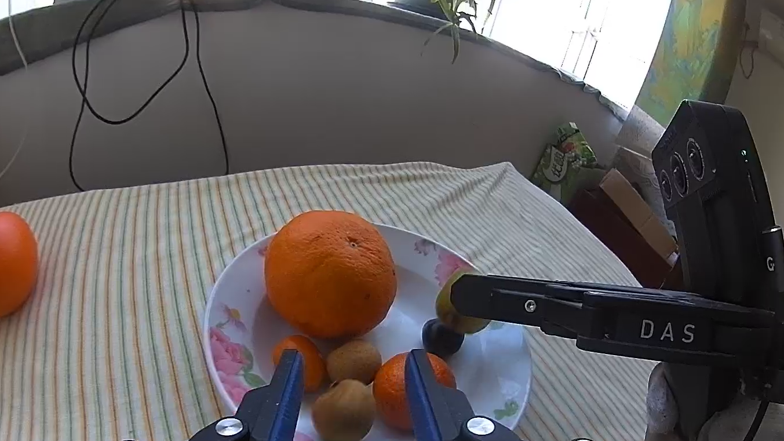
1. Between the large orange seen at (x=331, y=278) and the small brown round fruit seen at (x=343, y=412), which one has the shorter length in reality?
small brown round fruit
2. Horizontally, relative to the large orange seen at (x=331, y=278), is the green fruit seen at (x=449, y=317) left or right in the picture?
right
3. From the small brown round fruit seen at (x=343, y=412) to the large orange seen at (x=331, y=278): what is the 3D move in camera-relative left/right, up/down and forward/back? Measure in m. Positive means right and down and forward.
-0.006, -0.054, 0.027
